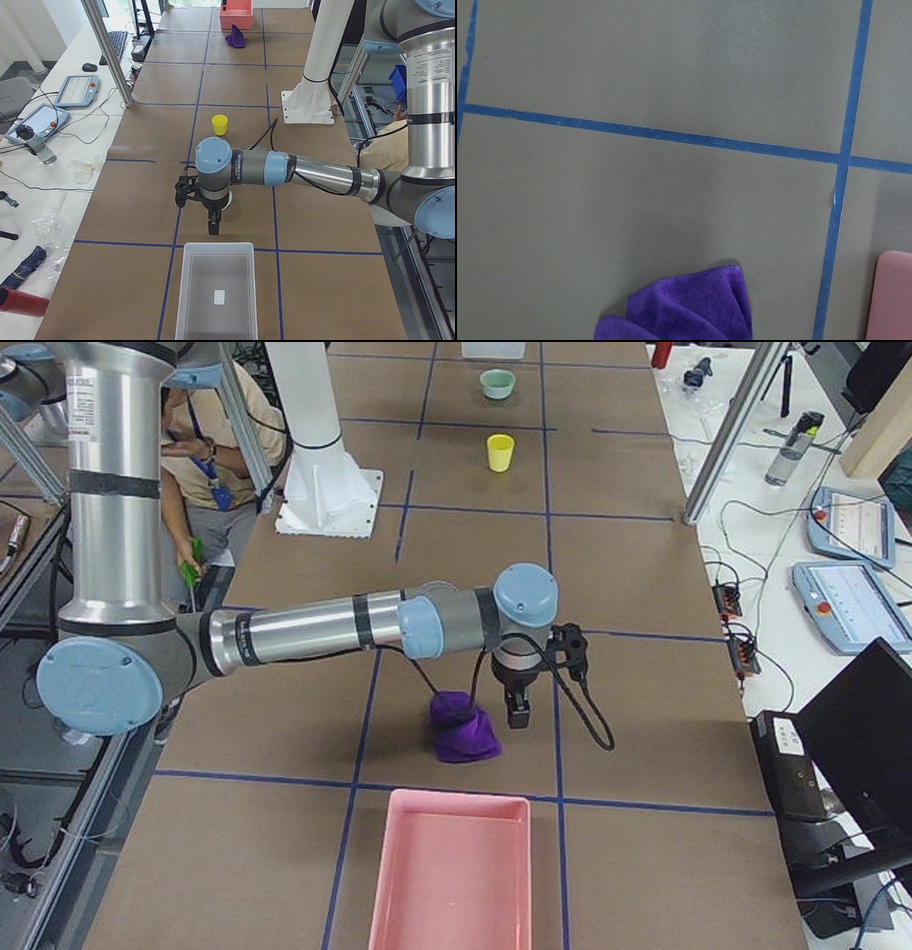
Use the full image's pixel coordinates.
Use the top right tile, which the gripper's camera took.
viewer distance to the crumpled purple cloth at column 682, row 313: 310 mm
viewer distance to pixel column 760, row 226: 341 mm
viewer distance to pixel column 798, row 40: 343 mm
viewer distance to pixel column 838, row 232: 333 mm
